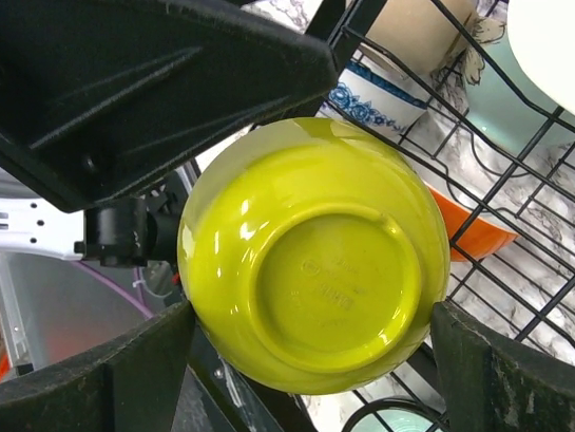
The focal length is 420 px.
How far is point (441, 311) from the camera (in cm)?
13.3
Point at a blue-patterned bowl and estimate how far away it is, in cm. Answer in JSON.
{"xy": [364, 95], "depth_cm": 31.6}
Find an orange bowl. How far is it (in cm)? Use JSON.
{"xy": [489, 235], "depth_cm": 28.0}
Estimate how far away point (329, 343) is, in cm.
13.8
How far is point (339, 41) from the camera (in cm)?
16.5
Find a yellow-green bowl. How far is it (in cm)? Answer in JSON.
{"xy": [314, 250], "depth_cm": 13.0}
